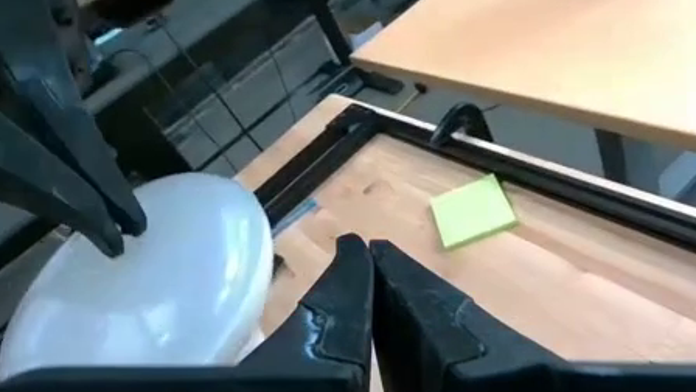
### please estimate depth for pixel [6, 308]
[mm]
From the viewpoint of this photo, pixel [6, 308] is 2535 millimetres away.

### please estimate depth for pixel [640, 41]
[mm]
From the viewpoint of this photo, pixel [640, 41] is 650 millimetres away.

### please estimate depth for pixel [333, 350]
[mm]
From the viewpoint of this photo, pixel [333, 350] is 61 millimetres away.

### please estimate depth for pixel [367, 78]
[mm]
From the viewpoint of this photo, pixel [367, 78] is 2552 millimetres away.

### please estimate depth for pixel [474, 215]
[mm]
From the viewpoint of this photo, pixel [474, 215] is 534 millimetres away.

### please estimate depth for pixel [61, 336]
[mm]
From the viewpoint of this photo, pixel [61, 336] is 136 millimetres away.

